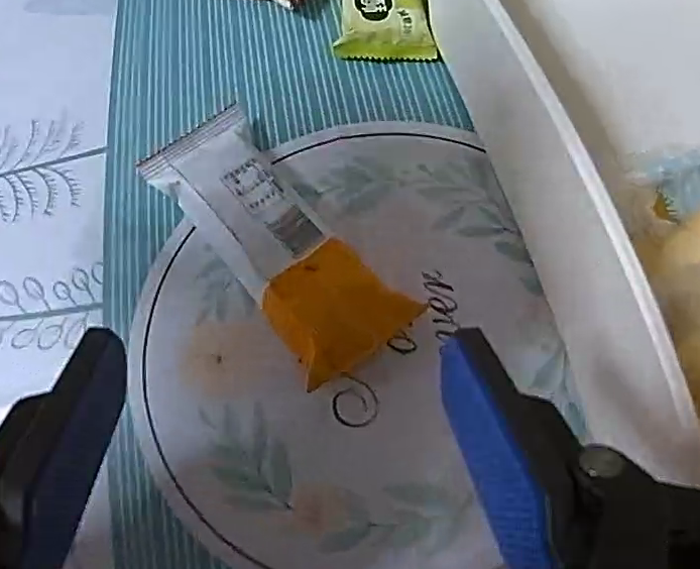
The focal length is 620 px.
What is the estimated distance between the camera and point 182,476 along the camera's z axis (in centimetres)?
22.3

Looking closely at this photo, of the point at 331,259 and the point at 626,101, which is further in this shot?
the point at 626,101

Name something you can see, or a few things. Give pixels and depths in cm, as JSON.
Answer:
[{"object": "white bin", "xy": [501, 48], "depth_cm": 19.2}, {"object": "white-and-orange bar", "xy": [280, 248], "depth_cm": 23.4}, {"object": "green packet", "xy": [383, 8], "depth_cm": 28.0}]

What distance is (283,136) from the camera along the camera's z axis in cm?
27.6

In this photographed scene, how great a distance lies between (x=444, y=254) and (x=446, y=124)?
6.5 cm

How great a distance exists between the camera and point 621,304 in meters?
0.162

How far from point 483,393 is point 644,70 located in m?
0.250

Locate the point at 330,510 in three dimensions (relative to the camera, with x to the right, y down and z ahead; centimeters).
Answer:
(-0.6, 8.4, 21.7)

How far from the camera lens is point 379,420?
0.228m

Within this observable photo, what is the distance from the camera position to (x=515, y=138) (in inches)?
8.38

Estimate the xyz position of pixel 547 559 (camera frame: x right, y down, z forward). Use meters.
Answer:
(0.026, 0.037, 0.073)

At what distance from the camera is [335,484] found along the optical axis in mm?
220

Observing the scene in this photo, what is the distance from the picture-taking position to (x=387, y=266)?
25.1 centimetres

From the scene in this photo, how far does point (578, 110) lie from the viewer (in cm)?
27.0

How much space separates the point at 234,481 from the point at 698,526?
17.7 cm

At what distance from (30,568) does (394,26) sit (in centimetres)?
27.1

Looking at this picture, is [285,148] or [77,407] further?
[285,148]

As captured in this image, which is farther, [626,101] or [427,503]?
[626,101]
